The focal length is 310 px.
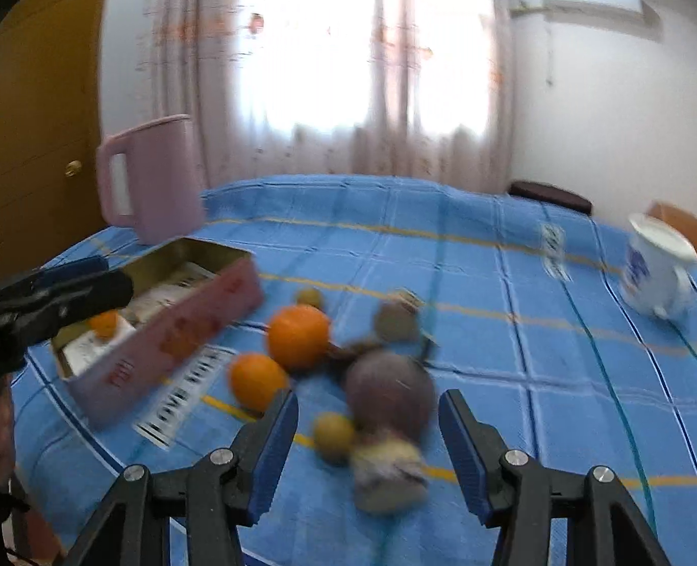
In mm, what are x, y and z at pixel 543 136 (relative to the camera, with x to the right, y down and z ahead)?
(1479, -1189, 1908)

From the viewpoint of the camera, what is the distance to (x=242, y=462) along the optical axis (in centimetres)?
7.0

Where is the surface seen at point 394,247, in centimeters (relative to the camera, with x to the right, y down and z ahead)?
(5.6, -4.5, 38.6)

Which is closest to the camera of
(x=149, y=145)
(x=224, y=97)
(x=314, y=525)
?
(x=314, y=525)

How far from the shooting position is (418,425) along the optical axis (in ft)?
0.457

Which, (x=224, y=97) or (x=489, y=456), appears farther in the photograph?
(x=224, y=97)

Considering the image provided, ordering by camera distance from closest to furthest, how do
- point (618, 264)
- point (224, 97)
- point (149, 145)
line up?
point (618, 264) < point (149, 145) < point (224, 97)

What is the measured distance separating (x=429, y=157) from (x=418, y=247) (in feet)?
4.946

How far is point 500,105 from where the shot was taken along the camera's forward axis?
6.076 feet

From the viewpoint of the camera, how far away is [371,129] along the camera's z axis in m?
1.372

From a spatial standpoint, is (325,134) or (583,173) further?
(583,173)

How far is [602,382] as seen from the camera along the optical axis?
171 mm

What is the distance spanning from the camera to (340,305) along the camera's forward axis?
27.7cm

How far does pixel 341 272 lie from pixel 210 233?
27.0cm

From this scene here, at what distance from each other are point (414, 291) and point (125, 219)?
19.23 inches

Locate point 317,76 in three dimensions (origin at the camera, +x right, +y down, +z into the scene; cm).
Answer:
(-14.3, -89.1, 113.2)

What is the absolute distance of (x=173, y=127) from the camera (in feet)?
1.362

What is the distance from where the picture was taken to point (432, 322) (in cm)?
25.3

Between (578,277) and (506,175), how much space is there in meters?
2.227

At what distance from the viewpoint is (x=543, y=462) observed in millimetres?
128

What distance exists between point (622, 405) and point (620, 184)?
93.34 inches

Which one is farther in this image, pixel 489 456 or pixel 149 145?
pixel 149 145

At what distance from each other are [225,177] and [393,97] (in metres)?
0.875
